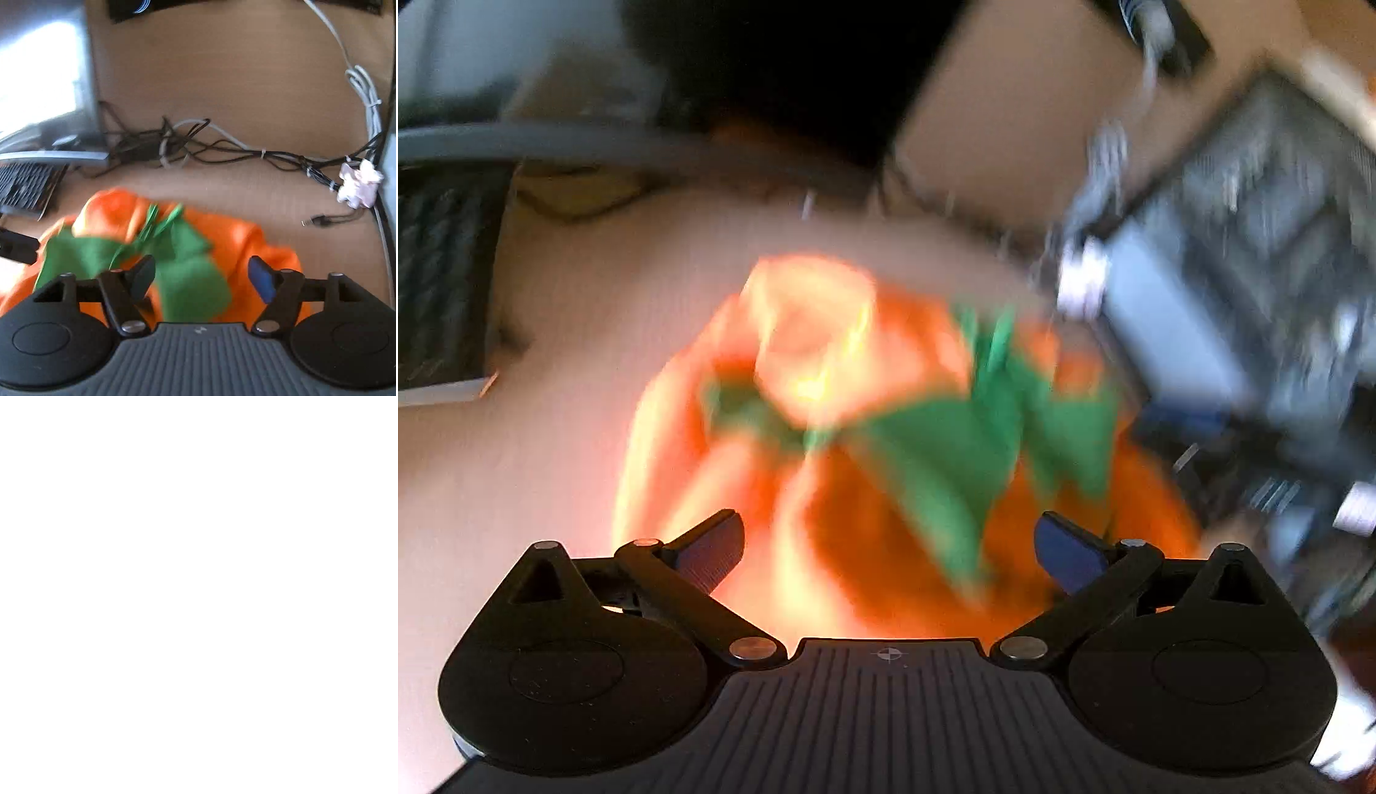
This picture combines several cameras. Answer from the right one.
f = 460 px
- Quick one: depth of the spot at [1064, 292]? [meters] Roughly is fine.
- approx. 0.45m
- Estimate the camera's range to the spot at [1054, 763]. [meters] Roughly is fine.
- approx. 0.04m
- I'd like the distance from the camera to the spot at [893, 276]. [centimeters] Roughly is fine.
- approx. 32cm
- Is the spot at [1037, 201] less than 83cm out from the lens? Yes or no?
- yes
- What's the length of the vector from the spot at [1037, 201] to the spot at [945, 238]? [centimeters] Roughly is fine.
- approx. 18cm
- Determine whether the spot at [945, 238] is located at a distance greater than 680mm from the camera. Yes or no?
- no
